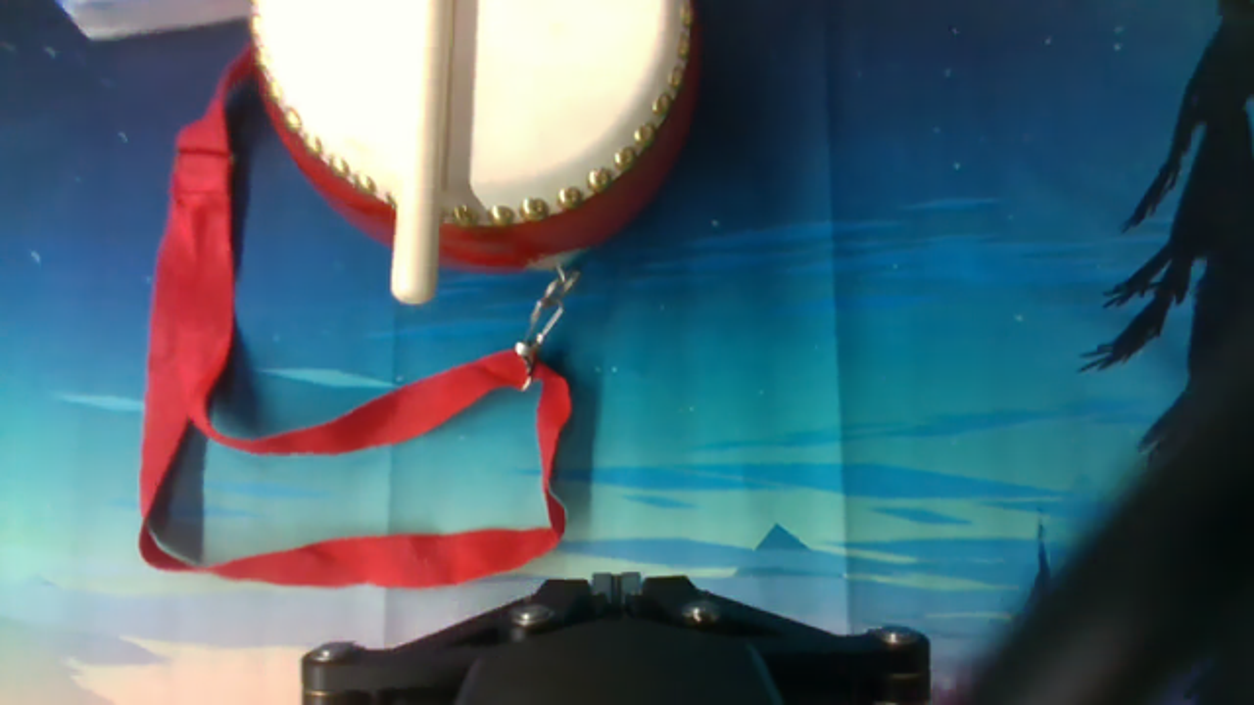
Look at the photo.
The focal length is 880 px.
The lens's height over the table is 43 cm.
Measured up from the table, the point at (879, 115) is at 0 cm.
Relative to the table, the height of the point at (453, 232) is 10 cm.
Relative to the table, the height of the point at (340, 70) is 11 cm.
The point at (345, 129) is 11 cm above the table.
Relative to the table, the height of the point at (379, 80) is 11 cm.
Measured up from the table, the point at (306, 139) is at 10 cm.
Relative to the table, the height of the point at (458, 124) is 11 cm.
